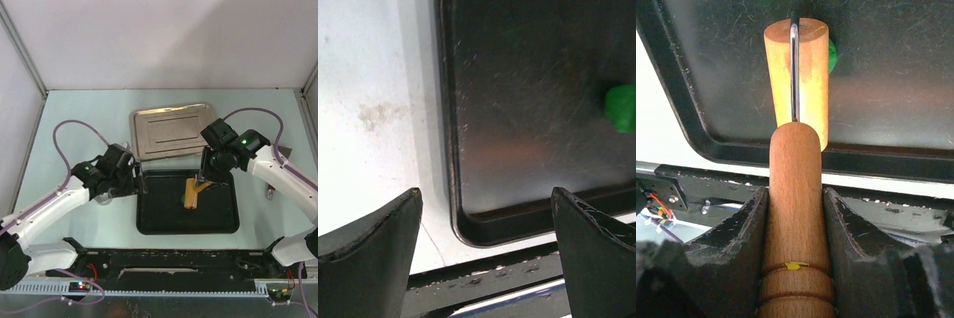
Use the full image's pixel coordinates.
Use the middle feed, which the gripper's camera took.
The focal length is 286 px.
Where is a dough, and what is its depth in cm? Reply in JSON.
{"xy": [630, 106], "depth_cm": 25.6}
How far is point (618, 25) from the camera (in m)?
0.251
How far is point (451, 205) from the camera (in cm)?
25.1
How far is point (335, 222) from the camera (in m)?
0.239
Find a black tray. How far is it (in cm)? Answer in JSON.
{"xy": [506, 152], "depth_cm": 26.7}
